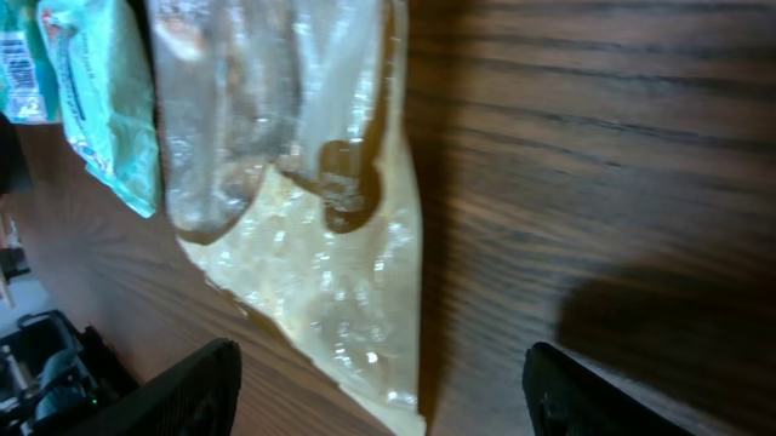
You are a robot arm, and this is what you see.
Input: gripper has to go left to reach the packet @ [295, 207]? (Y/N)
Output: Y
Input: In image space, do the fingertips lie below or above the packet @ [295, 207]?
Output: below
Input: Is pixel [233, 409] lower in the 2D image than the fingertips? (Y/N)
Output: Y
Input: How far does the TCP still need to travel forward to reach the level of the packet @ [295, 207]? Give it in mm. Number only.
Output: 32
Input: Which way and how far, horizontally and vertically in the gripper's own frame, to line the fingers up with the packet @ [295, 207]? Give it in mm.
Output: left by 26, then up by 26
